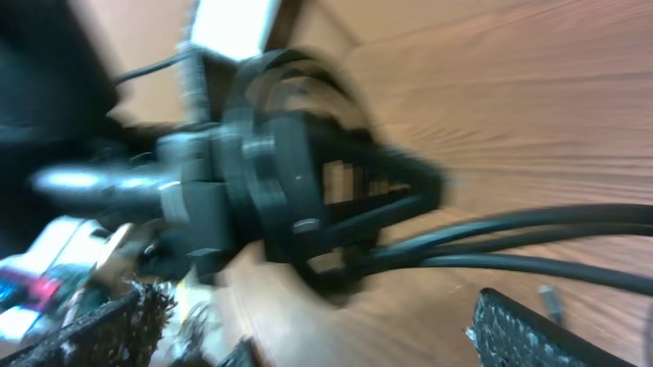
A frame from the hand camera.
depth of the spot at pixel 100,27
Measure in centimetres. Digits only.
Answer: 74.5
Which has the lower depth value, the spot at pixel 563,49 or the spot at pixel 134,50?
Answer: spot at pixel 563,49
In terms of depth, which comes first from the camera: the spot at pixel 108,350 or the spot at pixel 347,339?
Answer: spot at pixel 108,350
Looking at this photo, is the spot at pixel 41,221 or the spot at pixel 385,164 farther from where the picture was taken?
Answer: spot at pixel 41,221
